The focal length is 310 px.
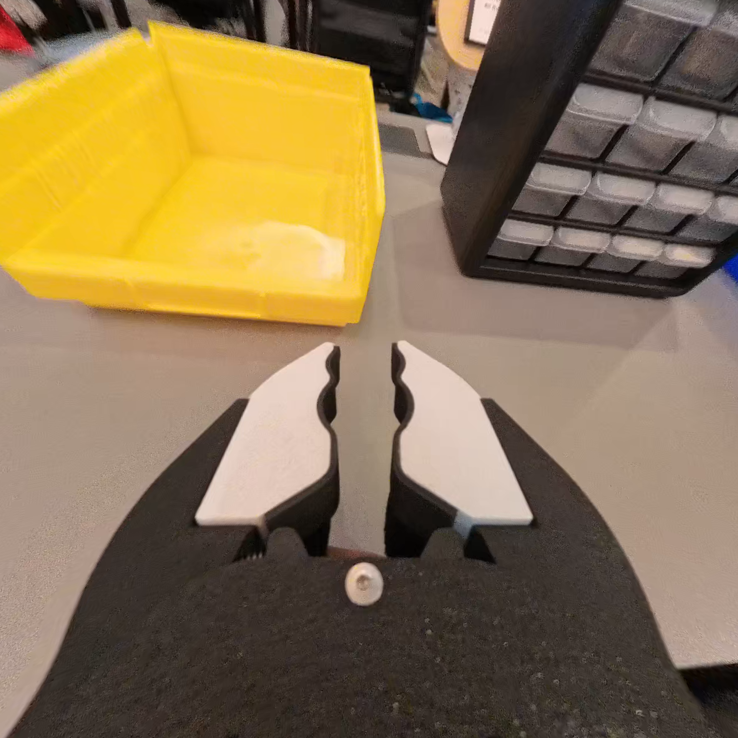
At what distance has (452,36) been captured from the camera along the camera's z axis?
351mm

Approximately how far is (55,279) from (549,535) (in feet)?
0.857

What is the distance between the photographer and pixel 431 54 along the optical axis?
3254 mm

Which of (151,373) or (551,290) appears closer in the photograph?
(151,373)

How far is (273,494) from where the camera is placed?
6.7 cm

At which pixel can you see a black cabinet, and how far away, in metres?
(599, 159), 0.241 metres

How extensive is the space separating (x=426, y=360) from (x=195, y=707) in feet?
0.314

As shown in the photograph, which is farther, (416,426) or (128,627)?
(416,426)

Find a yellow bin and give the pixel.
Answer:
[351,200]

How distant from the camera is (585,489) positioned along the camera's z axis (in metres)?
0.207

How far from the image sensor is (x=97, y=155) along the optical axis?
0.753 ft

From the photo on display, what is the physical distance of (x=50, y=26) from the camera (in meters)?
1.085

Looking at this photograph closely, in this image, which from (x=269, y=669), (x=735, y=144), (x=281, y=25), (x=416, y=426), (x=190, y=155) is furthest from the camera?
(x=281, y=25)

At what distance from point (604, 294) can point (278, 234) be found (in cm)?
35.6

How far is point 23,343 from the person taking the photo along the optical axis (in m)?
0.199

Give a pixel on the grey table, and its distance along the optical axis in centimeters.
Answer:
(518, 399), 24.1 centimeters

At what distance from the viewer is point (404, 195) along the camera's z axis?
0.397 m

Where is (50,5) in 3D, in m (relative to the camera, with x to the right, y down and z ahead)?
(-1.087, -1.240, 1.058)

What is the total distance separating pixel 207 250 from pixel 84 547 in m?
0.230

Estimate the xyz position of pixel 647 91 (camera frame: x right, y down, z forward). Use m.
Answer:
(0.185, -0.185, 0.206)
